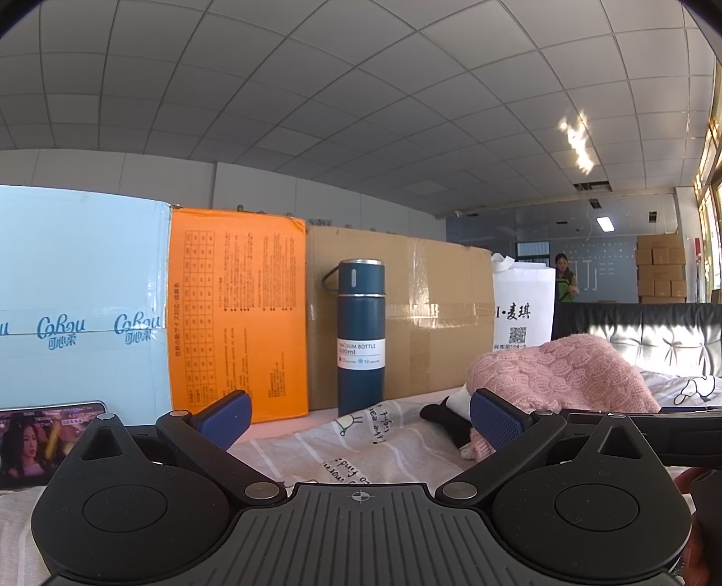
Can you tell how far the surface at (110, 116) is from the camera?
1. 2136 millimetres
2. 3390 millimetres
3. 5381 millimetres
1
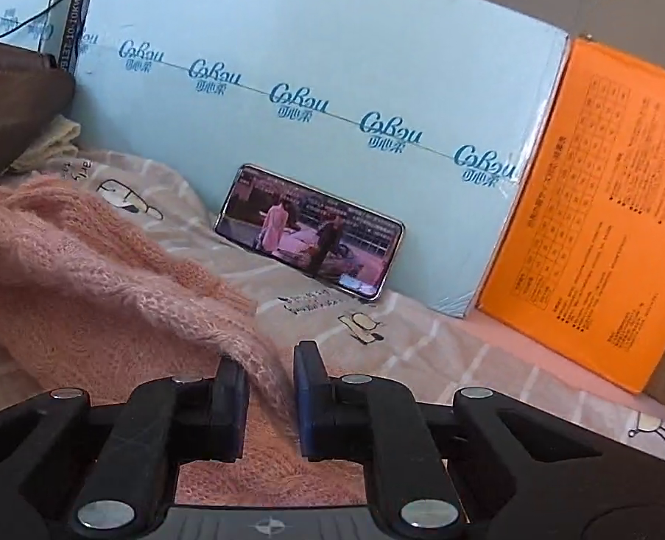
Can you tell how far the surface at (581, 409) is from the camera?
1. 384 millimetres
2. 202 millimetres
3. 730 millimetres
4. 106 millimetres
1
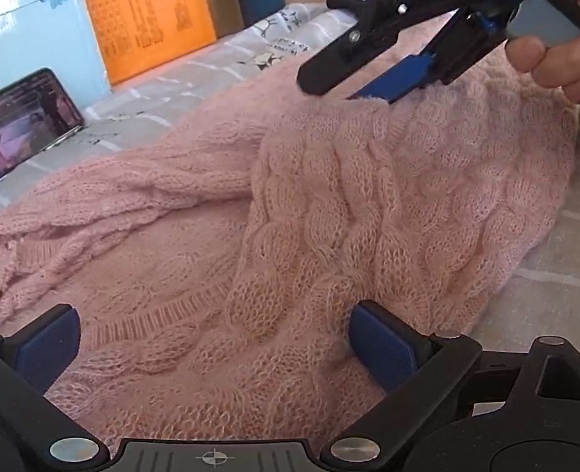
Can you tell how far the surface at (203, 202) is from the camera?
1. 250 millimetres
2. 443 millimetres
1
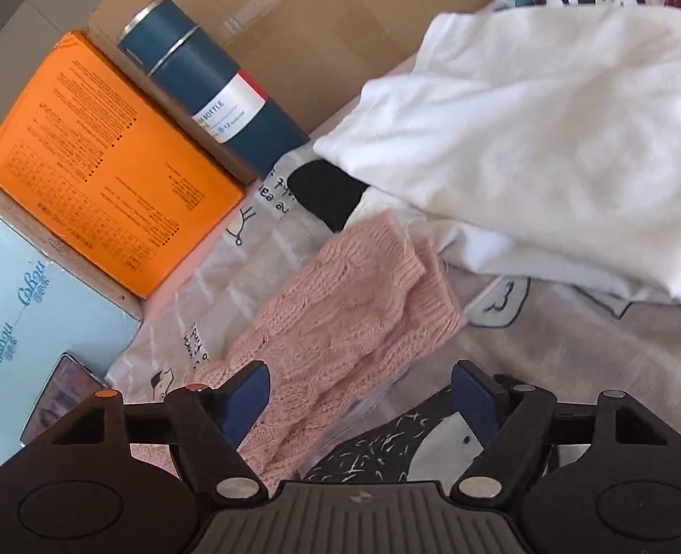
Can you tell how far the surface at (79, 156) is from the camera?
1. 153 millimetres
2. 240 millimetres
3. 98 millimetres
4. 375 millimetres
4
